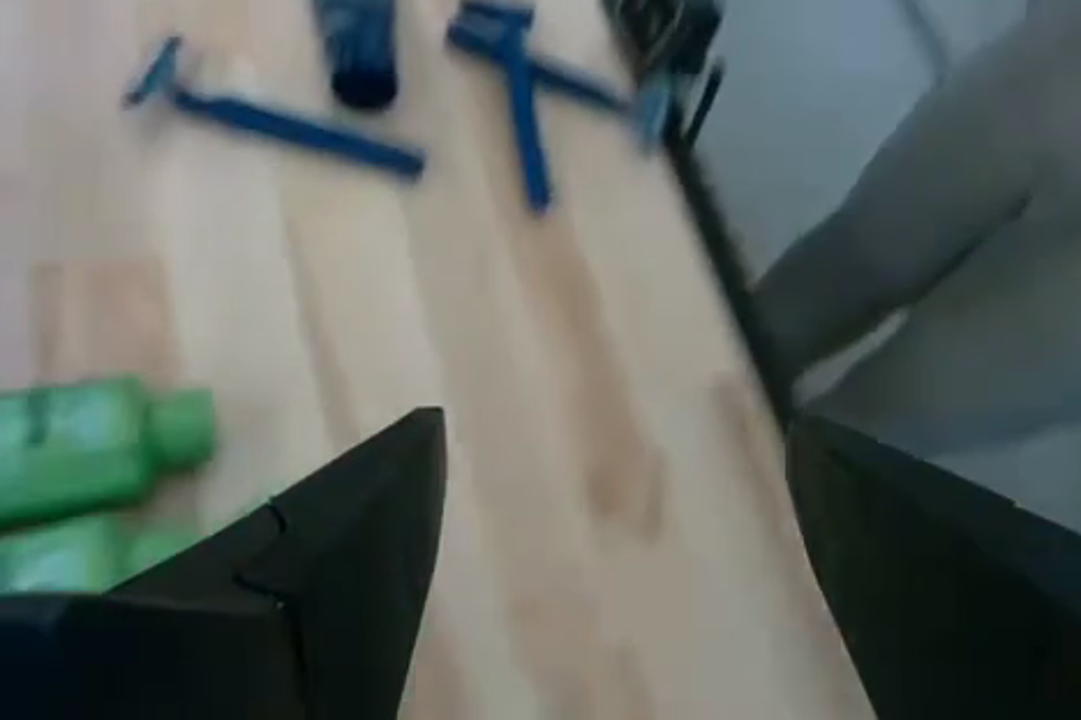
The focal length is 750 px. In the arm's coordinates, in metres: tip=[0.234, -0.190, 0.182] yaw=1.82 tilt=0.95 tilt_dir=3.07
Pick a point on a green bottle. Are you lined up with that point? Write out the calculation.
Green bottle: pixel (15, 458)
Spot straight below the gripper: (381, 614)
Gap right in the picture ~ -0.109 m
Gap up in the picture ~ 0.030 m
Picture right, in the arm's axes = (cos(yaw), sin(yaw)) = (cos(1.82), sin(1.82)) = (-0.247, 0.969)
Picture up, in the arm's axes = (-sin(yaw), cos(yaw)) = (-0.969, -0.247)
Move = gap right * picture right + gap up * picture up = -0.109 * (-0.247, 0.969) + 0.030 * (-0.969, -0.247) = (-0.002, -0.113) m
New position = tip + move = (0.234, -0.190) + (-0.002, -0.113) = (0.232, -0.303) m
Length of the move = sqrt((-0.002)**2 + (-0.113)**2) = 0.113 m
Lined up (within 0.02 m)? 0.113 >= 0.02, so no
